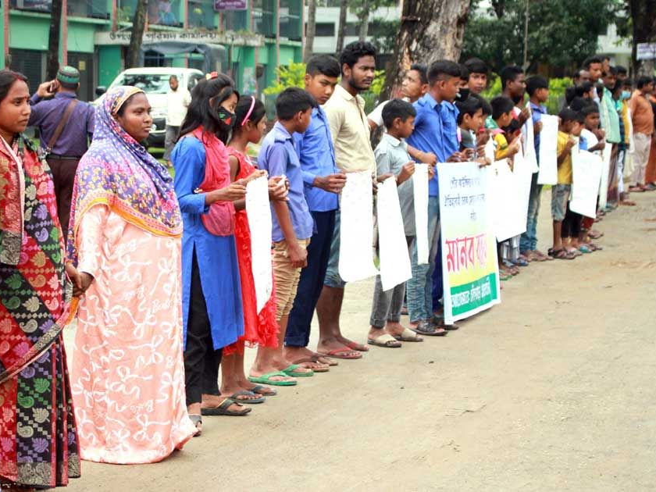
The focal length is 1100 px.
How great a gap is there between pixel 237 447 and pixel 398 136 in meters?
3.17

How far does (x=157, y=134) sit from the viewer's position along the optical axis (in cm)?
2284

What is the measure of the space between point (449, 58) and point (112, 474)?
25.3 feet

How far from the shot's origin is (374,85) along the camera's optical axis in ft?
94.8

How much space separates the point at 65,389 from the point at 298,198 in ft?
8.26

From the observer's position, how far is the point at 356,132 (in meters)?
7.55

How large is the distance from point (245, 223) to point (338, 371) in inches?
60.9

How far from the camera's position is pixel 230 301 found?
5860 mm

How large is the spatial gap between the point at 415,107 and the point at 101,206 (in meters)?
4.06

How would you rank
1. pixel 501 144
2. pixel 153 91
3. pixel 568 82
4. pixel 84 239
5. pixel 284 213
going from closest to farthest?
pixel 84 239, pixel 284 213, pixel 501 144, pixel 153 91, pixel 568 82

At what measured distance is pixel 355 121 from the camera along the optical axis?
753 centimetres

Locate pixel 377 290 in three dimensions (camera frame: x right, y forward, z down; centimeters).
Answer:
(36, 800, 32)

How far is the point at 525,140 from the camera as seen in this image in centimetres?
1098

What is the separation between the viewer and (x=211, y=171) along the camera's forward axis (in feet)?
18.6

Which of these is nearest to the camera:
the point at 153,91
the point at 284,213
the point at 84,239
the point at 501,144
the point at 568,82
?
the point at 84,239

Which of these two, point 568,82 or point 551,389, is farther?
point 568,82

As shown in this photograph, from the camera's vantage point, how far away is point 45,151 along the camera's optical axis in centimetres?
460

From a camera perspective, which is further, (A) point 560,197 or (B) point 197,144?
(A) point 560,197

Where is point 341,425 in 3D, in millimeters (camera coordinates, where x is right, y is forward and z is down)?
(73, 5901, 962)

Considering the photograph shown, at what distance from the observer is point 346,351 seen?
7.57 metres

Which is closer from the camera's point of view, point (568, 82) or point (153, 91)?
point (153, 91)

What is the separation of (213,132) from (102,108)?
2.62 feet

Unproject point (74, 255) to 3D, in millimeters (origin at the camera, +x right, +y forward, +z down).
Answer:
(-1160, 4976, 45)
